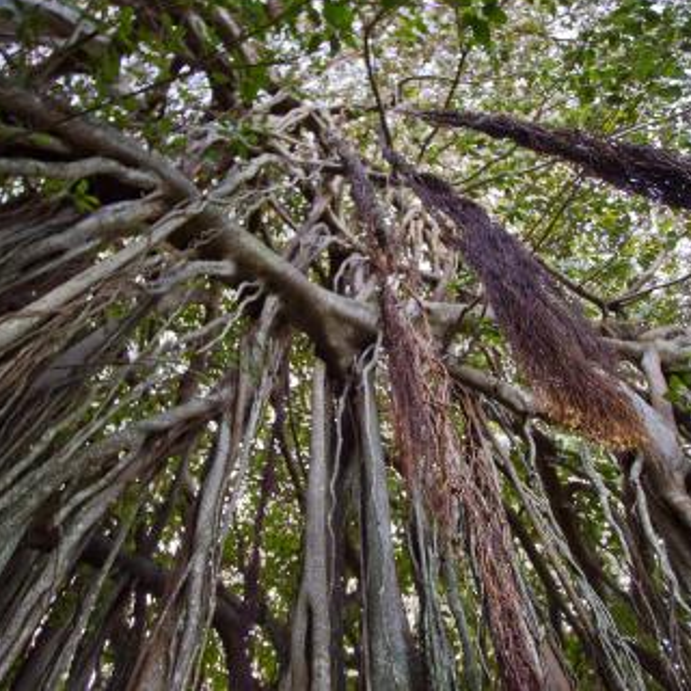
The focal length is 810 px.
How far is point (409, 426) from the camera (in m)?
3.118
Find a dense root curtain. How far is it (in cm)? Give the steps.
Location: (536, 320)
Opposite edges: (396, 158), (627, 445)
Apparent span = sqrt((627 - 396)**2 + (445 - 158)**2) = 368 px
Actual span ~ 150.0 cm
Distance = focal length * actual span / apparent span = 810 * 150.0 / 368 = 330.2 cm
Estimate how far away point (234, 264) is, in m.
3.661
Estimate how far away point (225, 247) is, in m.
3.609
